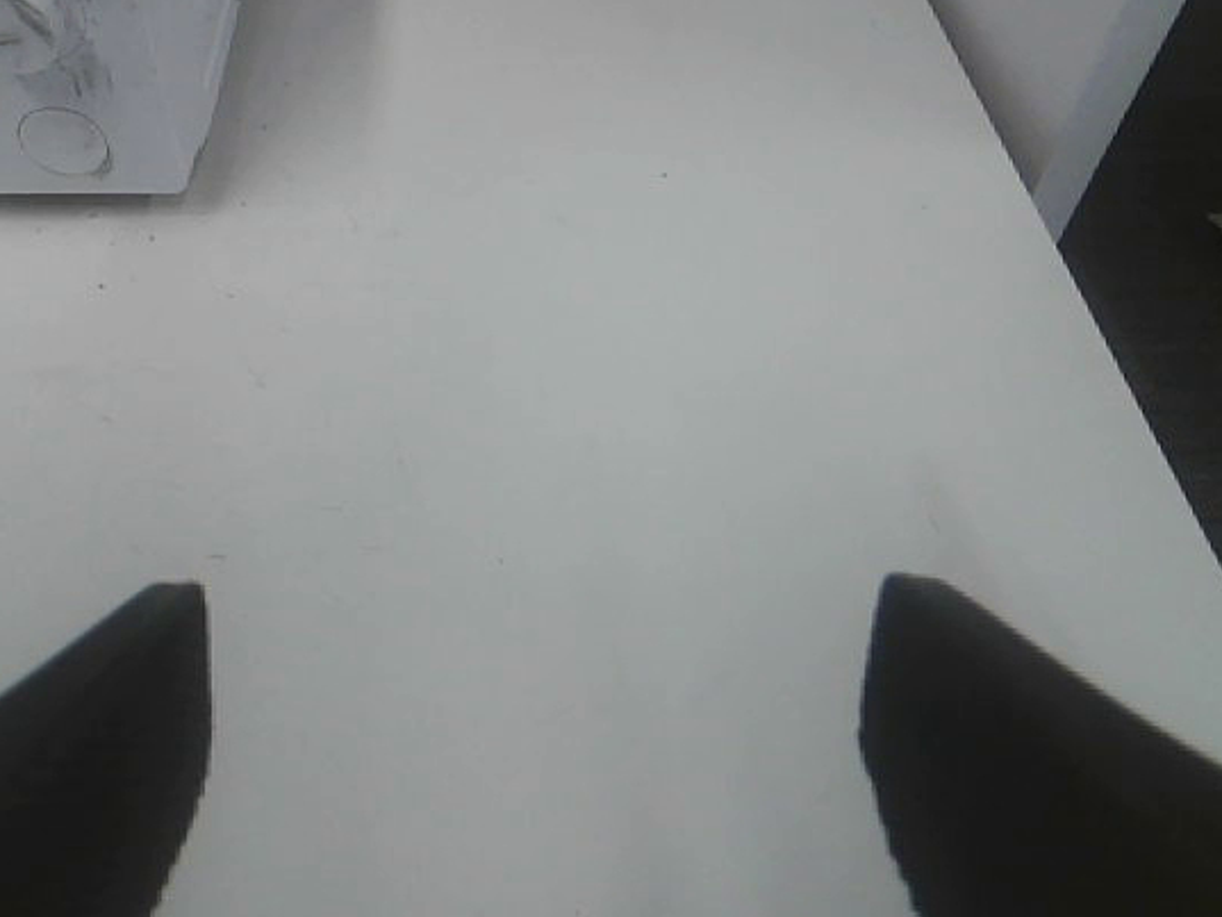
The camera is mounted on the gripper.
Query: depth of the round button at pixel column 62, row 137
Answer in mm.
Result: 485 mm.
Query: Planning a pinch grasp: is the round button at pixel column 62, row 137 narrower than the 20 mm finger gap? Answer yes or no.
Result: No.
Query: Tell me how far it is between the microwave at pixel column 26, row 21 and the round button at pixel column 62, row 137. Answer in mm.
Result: 68 mm.
